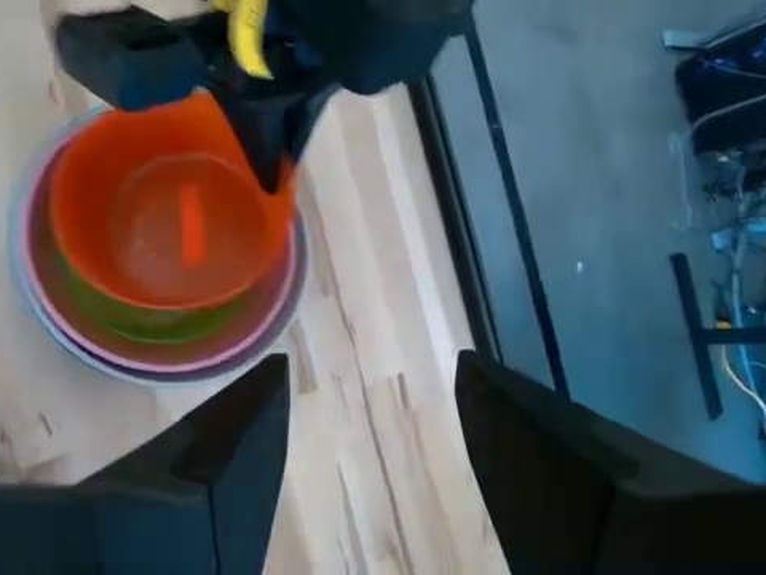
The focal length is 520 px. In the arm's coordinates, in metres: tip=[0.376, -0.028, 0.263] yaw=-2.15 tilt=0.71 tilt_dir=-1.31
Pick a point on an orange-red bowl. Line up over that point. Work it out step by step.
Orange-red bowl: pixel (163, 224)
Going straight down, the gripper lands at: (169, 367)
Gap right in the picture ≈ -0.007 m
Gap up in the picture ≈ 0.082 m
Picture right, in the arm's axes = (cos(yaw), sin(yaw)) = (cos(-2.15), sin(-2.15)) = (-0.547, -0.837)
Picture up, in the arm's axes = (-sin(yaw), cos(yaw)) = (0.837, -0.547)
Move = gap right × picture right + gap up × picture up = -0.007 × (-0.547, -0.837) + 0.082 × (0.837, -0.547) = (0.072, -0.039) m
Goal = tip + move = (0.376, -0.028) + (0.072, -0.039) = (0.448, -0.067) m
Length of the move = √(0.072² + (-0.039)²) = 0.082 m
Already lined up (within 0.02 m)? 0.082 ≥ 0.02, so no
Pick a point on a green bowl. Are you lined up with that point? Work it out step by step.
Green bowl: pixel (168, 321)
Going straight down, the gripper lands at: (169, 367)
Gap right in the picture ≈ -0.001 m
Gap up in the picture ≈ 0.026 m
Picture right, in the arm's axes = (cos(yaw), sin(yaw)) = (cos(-2.15), sin(-2.15)) = (-0.547, -0.837)
Picture up, in the arm's axes = (-sin(yaw), cos(yaw)) = (0.837, -0.547)
Move = gap right × picture right + gap up × picture up = -0.001 × (-0.547, -0.837) + 0.026 × (0.837, -0.547) = (0.022, -0.013) m
Goal = tip + move = (0.376, -0.028) + (0.022, -0.013) = (0.398, -0.041) m
Length of the move = √(0.022² + (-0.013)²) = 0.026 m
Lined up (within 0.02 m)? 0.026 ≥ 0.02, so no
